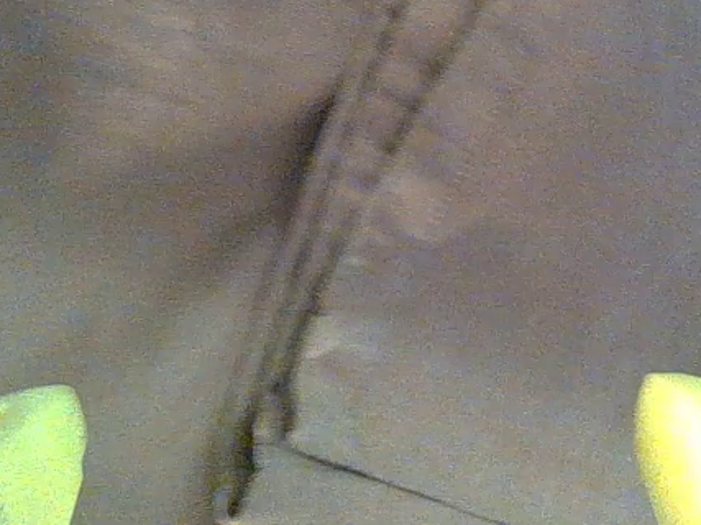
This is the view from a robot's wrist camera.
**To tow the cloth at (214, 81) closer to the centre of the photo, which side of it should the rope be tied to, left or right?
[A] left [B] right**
B

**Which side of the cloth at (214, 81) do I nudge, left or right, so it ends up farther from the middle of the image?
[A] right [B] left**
A

